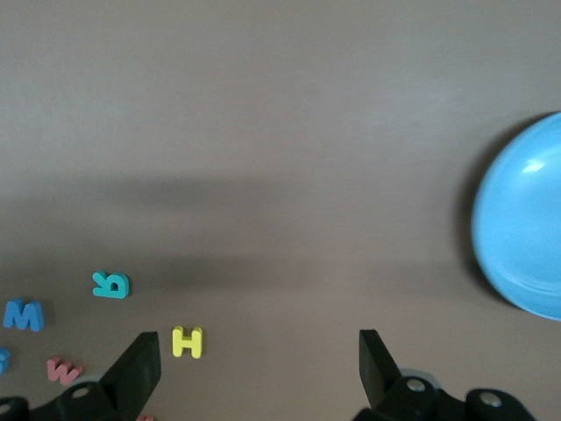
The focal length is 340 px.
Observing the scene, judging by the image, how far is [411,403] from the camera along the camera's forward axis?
0.313ft

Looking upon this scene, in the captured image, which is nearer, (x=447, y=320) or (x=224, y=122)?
(x=224, y=122)

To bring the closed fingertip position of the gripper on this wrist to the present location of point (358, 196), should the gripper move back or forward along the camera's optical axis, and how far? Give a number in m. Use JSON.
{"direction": "forward", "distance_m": 0.162}

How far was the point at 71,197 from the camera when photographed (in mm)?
337

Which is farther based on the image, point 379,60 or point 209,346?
point 209,346

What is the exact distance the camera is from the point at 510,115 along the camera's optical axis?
30.6 cm

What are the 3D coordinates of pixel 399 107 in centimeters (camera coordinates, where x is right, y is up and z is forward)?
(10.7, 9.5, 30.9)

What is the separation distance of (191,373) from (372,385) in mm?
297

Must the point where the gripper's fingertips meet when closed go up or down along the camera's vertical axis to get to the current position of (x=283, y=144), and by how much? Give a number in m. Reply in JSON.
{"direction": "up", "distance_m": 0.123}

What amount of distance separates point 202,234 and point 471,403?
0.916 feet

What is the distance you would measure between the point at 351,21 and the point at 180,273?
289 millimetres

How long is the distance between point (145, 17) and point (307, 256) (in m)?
0.267

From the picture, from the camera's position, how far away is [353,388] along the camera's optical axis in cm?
36.3

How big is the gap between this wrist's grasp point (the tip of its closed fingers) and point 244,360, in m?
0.224

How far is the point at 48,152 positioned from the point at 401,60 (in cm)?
34.5

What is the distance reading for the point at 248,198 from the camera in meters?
0.330

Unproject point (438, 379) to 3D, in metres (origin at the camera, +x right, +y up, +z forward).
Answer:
(0.166, -0.178, 0.357)

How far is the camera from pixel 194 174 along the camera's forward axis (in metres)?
0.328

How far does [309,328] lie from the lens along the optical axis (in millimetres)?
352

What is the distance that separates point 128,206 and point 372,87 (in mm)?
260

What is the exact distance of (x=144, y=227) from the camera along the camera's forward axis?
34.0 cm

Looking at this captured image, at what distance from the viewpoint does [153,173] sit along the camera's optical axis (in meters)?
0.329

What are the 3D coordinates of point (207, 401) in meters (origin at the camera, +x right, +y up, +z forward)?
(-0.083, -0.210, 0.373)

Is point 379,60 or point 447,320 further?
point 447,320

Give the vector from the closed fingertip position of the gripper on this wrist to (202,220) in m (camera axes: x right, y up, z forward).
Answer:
(-0.069, 0.051, 0.172)

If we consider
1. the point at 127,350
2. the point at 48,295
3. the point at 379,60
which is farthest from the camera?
the point at 48,295

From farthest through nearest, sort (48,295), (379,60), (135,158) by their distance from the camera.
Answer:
(48,295) > (135,158) > (379,60)
